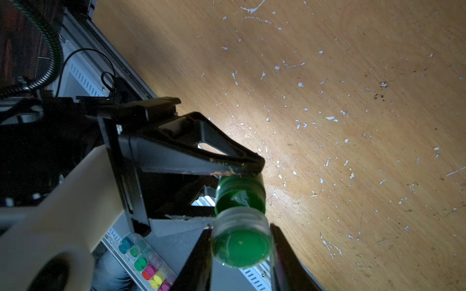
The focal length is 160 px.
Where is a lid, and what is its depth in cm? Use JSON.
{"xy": [241, 237], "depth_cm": 7.5}
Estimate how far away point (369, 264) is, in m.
0.314
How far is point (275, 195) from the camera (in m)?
0.344
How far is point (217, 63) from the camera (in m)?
0.317
